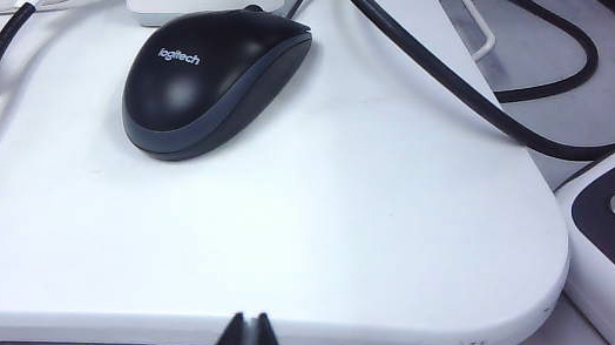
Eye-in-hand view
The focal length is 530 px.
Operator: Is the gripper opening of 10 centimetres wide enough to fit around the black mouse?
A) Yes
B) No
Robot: A)
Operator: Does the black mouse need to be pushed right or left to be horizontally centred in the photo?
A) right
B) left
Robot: A)
